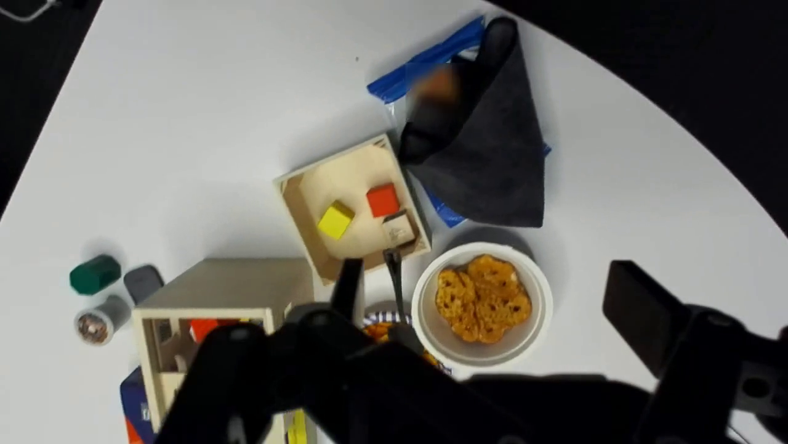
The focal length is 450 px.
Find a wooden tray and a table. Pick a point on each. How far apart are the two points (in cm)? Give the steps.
Wooden tray: at (319, 185), depth ≈ 53.5 cm
Table: at (202, 123), depth ≈ 52.9 cm
Gap in the image plane ≈ 15.4 cm
Depth gap = 53.5 - 52.9 = 0.6 cm
Straight-line distance = √(gap in the image plane² + depth gap²) = √(15.4² + 0.6²) = 15.4 cm
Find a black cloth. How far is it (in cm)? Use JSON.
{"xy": [498, 161], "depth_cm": 43.2}
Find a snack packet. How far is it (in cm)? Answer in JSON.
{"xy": [426, 61], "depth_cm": 48.0}
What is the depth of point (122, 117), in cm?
53.6
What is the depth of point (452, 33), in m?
0.480
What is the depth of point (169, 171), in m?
0.548
